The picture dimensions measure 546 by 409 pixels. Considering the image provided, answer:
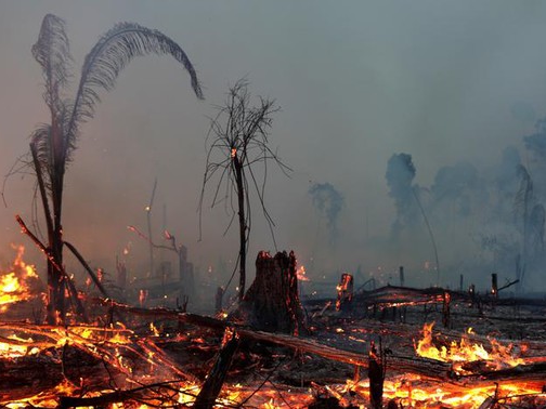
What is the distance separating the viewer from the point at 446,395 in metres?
4.94

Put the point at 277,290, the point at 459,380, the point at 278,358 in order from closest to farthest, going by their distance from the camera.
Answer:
the point at 459,380
the point at 278,358
the point at 277,290

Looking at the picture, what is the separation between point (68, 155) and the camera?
1154cm

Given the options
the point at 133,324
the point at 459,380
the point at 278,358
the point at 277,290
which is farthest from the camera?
the point at 133,324

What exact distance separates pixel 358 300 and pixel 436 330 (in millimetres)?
10064

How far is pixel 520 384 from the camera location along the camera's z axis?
4.59m

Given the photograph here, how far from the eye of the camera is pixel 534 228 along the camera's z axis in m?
72.2

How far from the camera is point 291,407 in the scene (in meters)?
5.10

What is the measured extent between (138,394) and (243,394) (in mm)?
1619

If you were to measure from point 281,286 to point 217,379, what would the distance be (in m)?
6.68

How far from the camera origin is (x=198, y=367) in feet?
23.3

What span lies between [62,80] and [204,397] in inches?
405

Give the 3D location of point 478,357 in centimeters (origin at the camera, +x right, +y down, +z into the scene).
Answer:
(336, 251, 655)

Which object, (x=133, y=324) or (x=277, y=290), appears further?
(x=133, y=324)

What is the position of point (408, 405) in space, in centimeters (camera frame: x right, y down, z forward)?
(165, 244, 487)

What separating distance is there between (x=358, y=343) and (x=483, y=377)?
258 inches

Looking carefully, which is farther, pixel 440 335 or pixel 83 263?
pixel 83 263

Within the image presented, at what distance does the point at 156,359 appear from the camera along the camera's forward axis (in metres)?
6.72

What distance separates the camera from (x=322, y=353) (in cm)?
519

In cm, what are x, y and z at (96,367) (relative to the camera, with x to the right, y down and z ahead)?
(-242, 225, 568)

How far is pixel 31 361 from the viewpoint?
523 cm

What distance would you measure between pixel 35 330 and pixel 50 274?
5.19m
